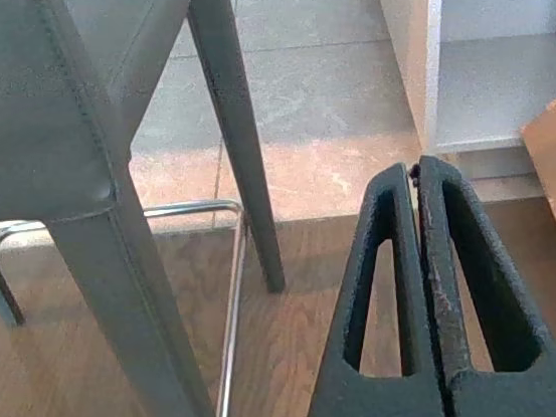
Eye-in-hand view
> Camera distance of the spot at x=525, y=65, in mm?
1073 mm
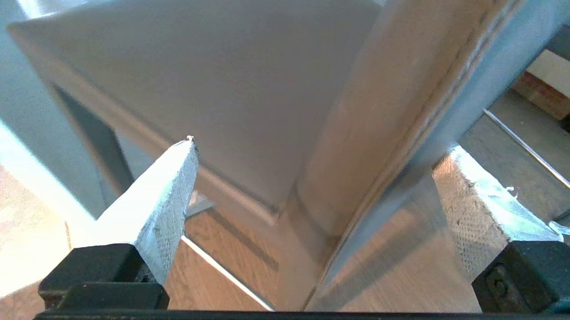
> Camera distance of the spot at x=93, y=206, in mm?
587 mm
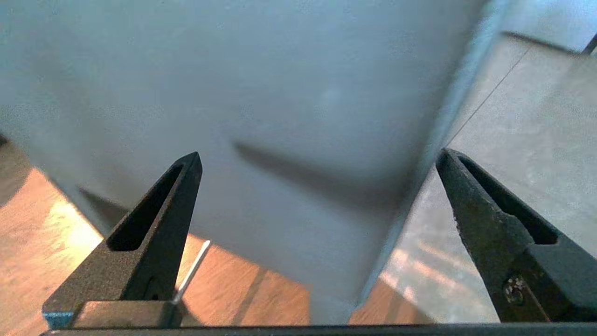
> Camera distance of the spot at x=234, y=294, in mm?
732 mm
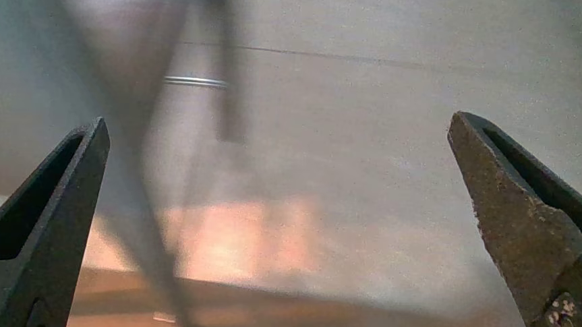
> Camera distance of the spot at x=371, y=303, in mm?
792 mm
